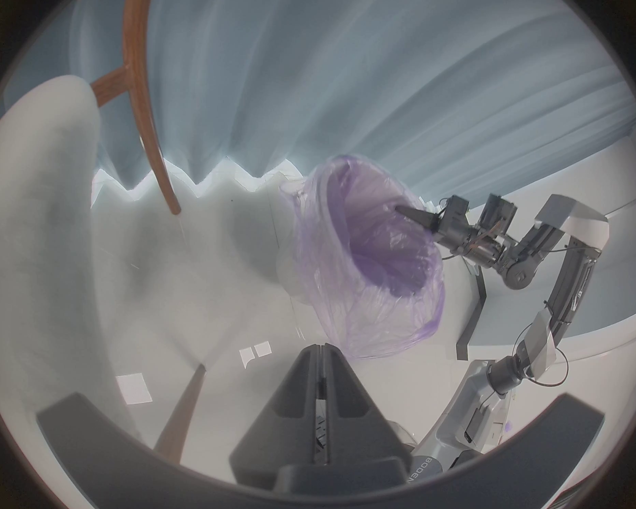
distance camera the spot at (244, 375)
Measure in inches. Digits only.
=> 15.9
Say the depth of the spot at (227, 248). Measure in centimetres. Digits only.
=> 48.5
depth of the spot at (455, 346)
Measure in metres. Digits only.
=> 1.003
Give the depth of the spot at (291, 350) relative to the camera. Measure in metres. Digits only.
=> 0.490
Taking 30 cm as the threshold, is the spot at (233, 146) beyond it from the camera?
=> Yes
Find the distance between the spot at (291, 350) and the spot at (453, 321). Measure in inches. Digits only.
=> 48.5
